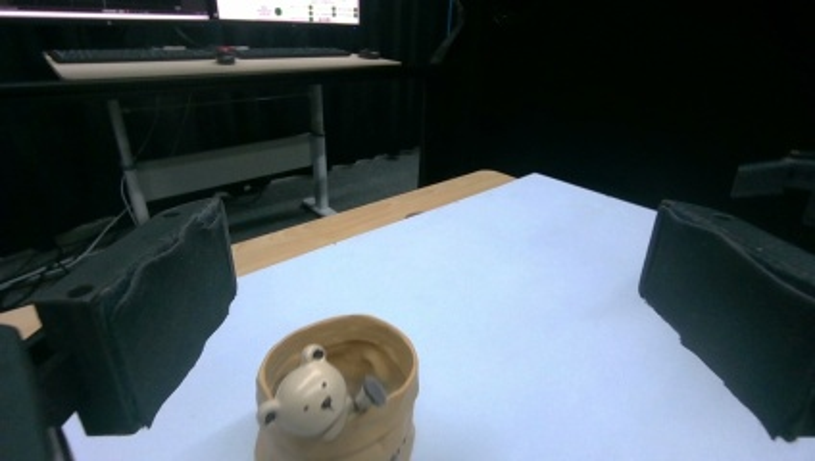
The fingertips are 0.173 meters off the table.
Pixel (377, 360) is 0.056 meters above the table.
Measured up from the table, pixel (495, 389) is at 0.000 meters.
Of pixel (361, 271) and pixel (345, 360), pixel (345, 360) is higher.
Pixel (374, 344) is 0.064 meters above the table.
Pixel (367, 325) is 0.075 meters above the table.
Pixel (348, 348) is 0.061 meters above the table.
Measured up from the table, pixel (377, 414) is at 0.075 meters.
